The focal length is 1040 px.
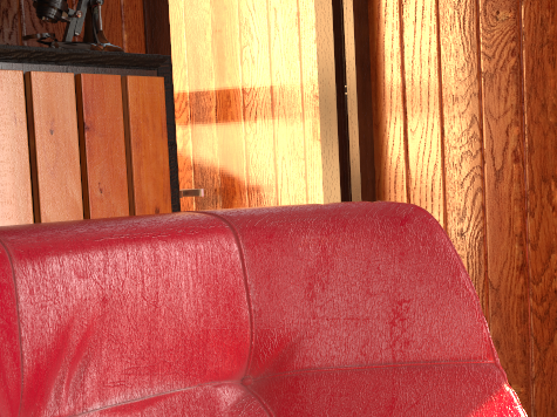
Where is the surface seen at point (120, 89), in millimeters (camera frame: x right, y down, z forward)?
(-267, -201, 1799)

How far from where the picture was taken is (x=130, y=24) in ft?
7.27

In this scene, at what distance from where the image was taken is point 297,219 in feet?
3.22

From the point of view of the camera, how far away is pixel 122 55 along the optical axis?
1827 millimetres

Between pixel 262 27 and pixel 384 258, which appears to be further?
pixel 262 27

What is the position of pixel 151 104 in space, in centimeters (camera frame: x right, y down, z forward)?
(-22, -18, 185)

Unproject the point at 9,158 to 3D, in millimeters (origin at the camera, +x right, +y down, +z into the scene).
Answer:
(-414, -76, 1646)

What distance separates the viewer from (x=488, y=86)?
8.27 ft

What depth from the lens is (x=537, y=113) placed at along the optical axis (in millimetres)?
2432

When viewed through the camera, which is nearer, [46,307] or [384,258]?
[46,307]

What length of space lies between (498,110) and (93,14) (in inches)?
41.9

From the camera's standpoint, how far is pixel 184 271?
92cm

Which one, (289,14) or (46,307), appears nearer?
(46,307)

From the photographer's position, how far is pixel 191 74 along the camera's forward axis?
10.0 feet

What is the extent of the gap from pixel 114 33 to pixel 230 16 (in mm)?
830

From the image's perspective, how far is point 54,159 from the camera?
5.59ft

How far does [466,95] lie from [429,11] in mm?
241

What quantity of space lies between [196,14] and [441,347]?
7.28ft

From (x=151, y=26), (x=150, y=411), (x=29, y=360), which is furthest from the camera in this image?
(x=151, y=26)

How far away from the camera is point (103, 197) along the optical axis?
177 centimetres

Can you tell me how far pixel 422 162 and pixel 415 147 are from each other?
0.04 metres

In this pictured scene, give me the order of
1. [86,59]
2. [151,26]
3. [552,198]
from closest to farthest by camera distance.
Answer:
[86,59], [151,26], [552,198]

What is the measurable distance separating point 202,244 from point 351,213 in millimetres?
149
